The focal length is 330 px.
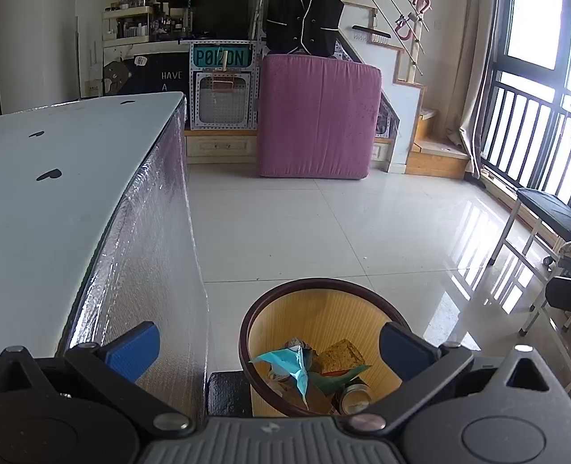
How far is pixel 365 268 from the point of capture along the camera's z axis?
144.8 cm

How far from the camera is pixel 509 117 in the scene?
2.193 meters

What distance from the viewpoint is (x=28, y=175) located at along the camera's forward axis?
24.7 centimetres

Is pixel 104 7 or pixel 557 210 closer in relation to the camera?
pixel 557 210

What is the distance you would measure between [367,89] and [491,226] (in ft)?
3.942

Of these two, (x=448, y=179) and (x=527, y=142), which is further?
(x=448, y=179)

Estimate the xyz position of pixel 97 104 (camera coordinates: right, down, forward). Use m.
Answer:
(-0.347, -0.242, 0.518)

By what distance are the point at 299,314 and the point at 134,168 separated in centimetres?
38.1

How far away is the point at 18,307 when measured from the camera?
0.396 feet

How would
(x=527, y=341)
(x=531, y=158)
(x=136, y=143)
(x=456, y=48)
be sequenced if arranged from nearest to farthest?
(x=136, y=143) → (x=527, y=341) → (x=531, y=158) → (x=456, y=48)

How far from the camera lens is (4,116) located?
0.507 metres

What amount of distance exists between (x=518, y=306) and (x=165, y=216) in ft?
5.257

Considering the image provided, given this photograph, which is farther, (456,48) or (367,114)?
(456,48)

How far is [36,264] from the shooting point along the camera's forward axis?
0.149 m

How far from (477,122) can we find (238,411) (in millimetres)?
2903

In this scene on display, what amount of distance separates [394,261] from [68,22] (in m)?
2.770

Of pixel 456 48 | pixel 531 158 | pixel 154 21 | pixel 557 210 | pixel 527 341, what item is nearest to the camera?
pixel 527 341

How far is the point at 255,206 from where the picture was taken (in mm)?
1816

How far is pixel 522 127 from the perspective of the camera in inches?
81.58

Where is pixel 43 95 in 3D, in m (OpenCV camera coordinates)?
(-1.655, -0.966, 1.713)

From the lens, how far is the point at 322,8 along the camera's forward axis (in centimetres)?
170.2

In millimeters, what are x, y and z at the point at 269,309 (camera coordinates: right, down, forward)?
(-24, 119, 507)

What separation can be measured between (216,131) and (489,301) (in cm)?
187.3
